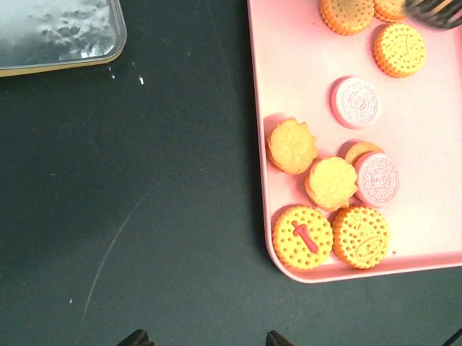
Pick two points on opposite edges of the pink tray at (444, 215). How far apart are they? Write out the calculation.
True size ~ 21.4 cm
Edge pixels: (370, 24), (388, 273)
Apparent size = sqrt((388 - 370)**2 + (273 - 24)**2) = 250 px
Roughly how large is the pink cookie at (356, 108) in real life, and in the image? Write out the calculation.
True size ~ 4.1 cm
Edge pixels: (343, 81), (365, 125)
Apparent size = sqrt((365 - 343)**2 + (125 - 81)**2) = 49 px
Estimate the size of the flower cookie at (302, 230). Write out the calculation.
True size ~ 4.7 cm
Edge pixels: (302, 205), (302, 269)
Apparent size = 269 - 205 = 64 px
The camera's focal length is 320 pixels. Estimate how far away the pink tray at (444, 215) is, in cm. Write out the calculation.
Distance from the camera = focal length * true size / apparent size = 320 * 21.4 / 250 = 27.4 cm
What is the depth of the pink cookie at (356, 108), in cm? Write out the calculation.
Distance from the camera = focal length * true size / apparent size = 320 * 4.1 / 49 = 26.8 cm
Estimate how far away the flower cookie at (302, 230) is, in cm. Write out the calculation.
Distance from the camera = focal length * true size / apparent size = 320 * 4.7 / 64 = 23.5 cm
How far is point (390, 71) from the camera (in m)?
0.271
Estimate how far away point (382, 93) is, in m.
0.273
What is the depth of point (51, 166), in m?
0.215
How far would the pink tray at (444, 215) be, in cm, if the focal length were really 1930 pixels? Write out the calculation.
Distance from the camera = focal length * true size / apparent size = 1930 * 21.4 / 250 = 165.2 cm
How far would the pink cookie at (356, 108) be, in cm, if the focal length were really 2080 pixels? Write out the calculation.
Distance from the camera = focal length * true size / apparent size = 2080 * 4.1 / 49 = 174.0 cm
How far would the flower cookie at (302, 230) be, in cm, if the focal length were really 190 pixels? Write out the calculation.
Distance from the camera = focal length * true size / apparent size = 190 * 4.7 / 64 = 14.0 cm
